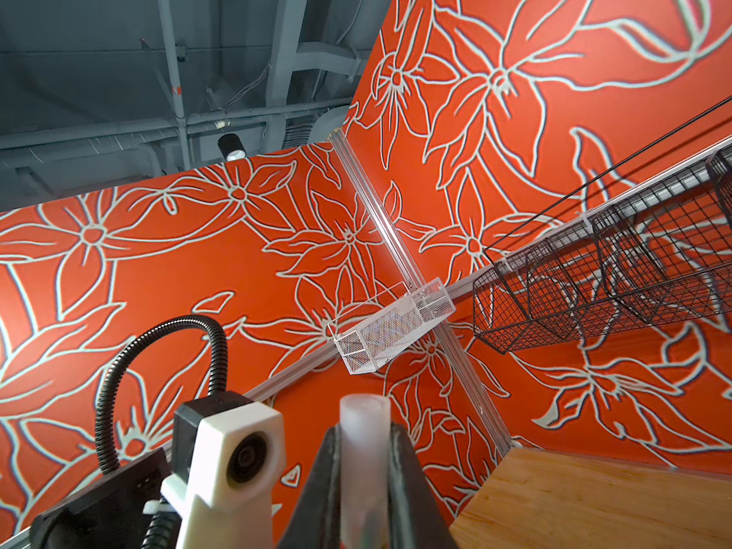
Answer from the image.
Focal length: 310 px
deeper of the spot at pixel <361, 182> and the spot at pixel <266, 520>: The spot at pixel <361, 182>
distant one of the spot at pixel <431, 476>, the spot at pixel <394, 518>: The spot at pixel <431, 476>
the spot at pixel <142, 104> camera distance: 92 inches
